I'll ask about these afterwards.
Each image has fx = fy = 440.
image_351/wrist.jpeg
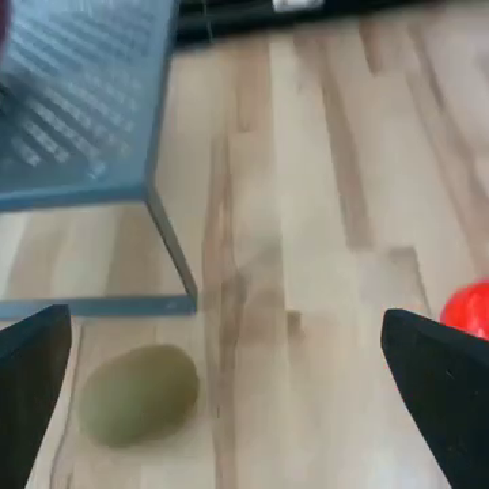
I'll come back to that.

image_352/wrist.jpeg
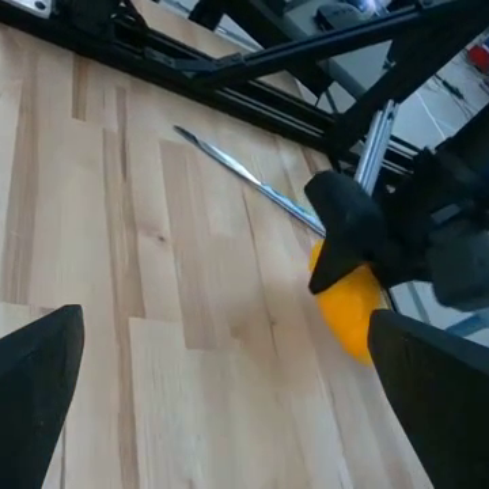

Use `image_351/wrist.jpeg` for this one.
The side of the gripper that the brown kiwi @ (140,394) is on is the left.
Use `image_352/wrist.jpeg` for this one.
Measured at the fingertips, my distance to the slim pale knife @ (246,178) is 0.377 meters.
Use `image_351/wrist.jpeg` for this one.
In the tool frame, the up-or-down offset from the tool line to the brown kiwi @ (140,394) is 0.098 meters down.
